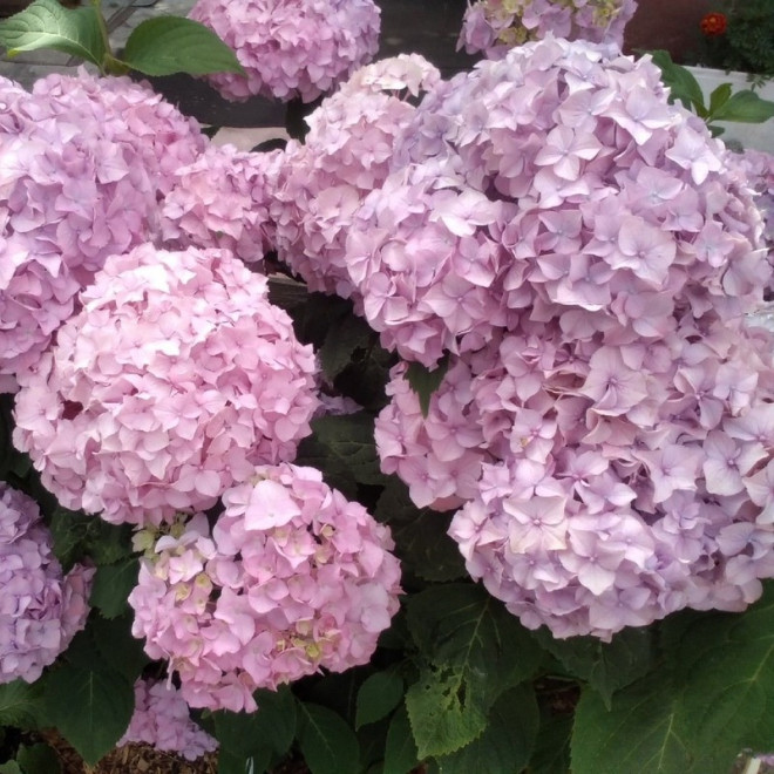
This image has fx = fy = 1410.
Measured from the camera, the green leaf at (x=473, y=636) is thirty-three inches away.
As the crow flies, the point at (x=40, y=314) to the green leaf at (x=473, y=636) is twelve inches.
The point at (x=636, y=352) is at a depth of twenty-seven inches.
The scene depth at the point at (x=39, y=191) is thirty-one inches.
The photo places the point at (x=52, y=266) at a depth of thirty-one inches.
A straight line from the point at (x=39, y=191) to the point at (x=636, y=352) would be fourteen inches long.
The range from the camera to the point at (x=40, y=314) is thirty-one inches.
